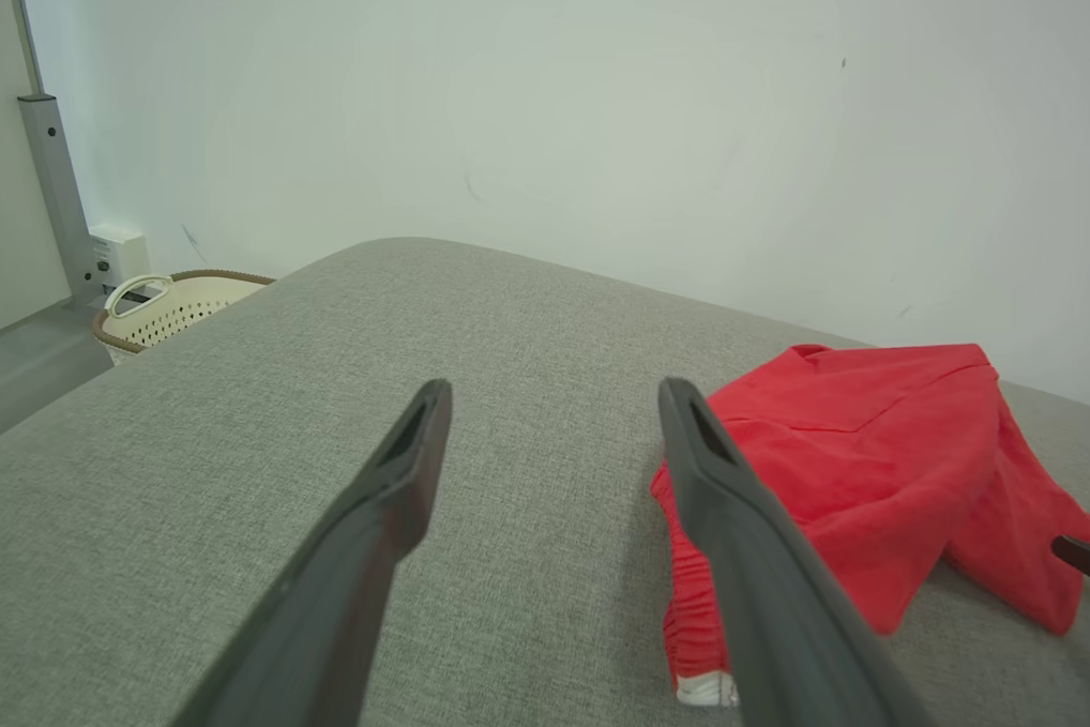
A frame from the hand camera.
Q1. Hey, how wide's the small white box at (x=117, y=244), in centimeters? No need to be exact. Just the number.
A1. 7

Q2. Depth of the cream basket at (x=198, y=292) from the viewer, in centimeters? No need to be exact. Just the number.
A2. 77

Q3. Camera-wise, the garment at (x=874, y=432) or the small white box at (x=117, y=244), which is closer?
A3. garment

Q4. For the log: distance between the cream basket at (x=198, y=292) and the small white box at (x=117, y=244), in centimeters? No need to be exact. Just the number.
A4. 14

